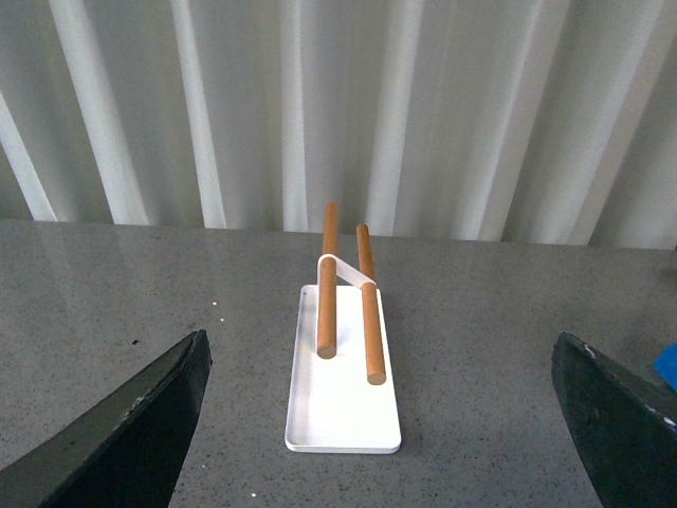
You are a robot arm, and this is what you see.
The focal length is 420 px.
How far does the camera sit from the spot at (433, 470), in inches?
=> Approximately 14.3 in.
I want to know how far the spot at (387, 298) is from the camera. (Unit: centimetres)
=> Approximately 57.9 cm.
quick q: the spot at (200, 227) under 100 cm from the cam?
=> Yes.
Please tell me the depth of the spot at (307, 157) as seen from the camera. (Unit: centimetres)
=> Approximately 64.6 cm.
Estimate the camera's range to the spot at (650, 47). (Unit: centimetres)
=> Approximately 55.4 cm.
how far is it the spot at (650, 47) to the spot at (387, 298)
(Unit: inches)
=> Approximately 19.0 in.
